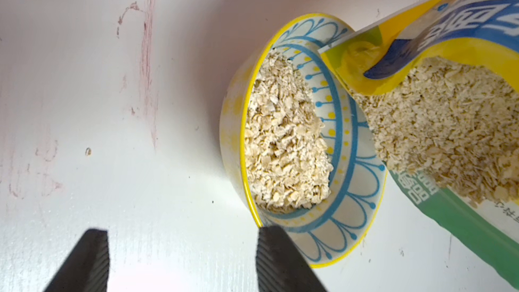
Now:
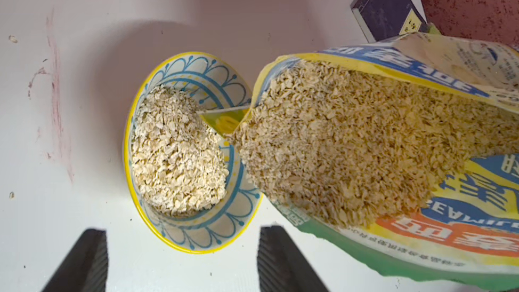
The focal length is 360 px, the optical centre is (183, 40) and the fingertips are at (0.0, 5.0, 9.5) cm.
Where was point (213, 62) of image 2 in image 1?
[342, 32]
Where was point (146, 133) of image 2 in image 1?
[257, 106]
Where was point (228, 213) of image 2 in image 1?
[335, 219]
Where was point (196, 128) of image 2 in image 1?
[311, 111]
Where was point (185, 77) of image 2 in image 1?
[302, 44]
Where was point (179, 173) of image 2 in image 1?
[288, 162]
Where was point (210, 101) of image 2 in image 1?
[321, 78]
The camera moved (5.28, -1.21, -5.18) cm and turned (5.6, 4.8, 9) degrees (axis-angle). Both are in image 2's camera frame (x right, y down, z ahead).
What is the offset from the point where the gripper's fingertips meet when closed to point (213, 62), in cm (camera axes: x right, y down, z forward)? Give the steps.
Match in image 1: (342, 32)
Lens distortion: small
Without the rotation = (342, 32) rotated by (-5.6, -4.8, -9) degrees = (307, 45)
Shift in x = 307 - 213 = 94 px
Pixels from centre = 307 - 183 = 124 px
Depth = (focal length * move right - pixels from centre * move ahead) / shift = (360 * 5.28 - 124 * (-5.18)) / 94 = (1900.8 - (-642.32)) / 94 = 2543.12 / 94 = 27.1 cm
Right of the camera = (x - centre x) * depth / focal length = (213 - 183) * 27.1 / 360 = 2.3 cm
Down from the camera = (y - centre y) * depth / focal length = (62 - 40) * 27.1 / 360 = 1.7 cm
Offset = (right, down, depth) - fingertips = (2.3, 1.7, 27.1) - (0.0, 5.0, 9.5) = (2.3, -3.3, 17.6) cm
Between the fingers? no
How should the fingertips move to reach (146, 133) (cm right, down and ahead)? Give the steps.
Match in image 1: (257, 106)
Lens distortion: small
Without the rotation = (257, 106) rotated by (-5.6, -4.8, -9) degrees = (240, 132)
Shift in x = 240 - 146 = 94 px
Pixels from centre = 240 - 183 = 57 px
Depth = (focal length * move right - pixels from centre * move ahead) / shift = (360 * 5.28 - 57 * (-5.18)) / 94 = (1900.8 - (-295.26)) / 94 = 2196.06 / 94 = 23.4 cm
Right of the camera: about -2.4 cm
Down from the camera: about 5.7 cm
Offset = (right, down, depth) - fingertips = (-2.4, 5.7, 23.4) - (0.0, 5.0, 9.5) = (-2.4, 0.7, 13.9) cm
Between the fingers? no
